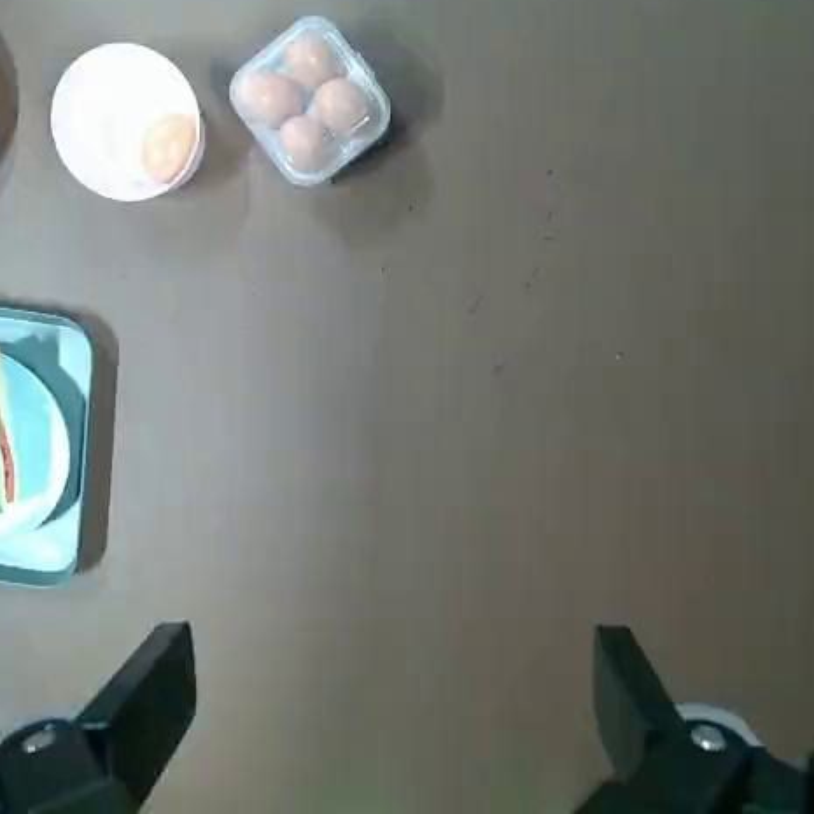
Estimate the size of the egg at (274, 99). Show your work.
True span ~ 4.7 cm
Edges: (238, 99), (301, 99)
Span in the image = 301 - 238 = 63 px
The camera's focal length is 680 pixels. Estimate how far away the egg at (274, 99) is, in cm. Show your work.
Depth = focal length * true span / span in the image = 680 * 4.7 / 63 = 50.7 cm
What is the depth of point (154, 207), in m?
0.581
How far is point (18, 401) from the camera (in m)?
0.591
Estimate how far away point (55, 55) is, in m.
0.565
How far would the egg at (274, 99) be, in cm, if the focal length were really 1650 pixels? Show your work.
Depth = focal length * true span / span in the image = 1650 * 4.7 / 63 = 123.1 cm
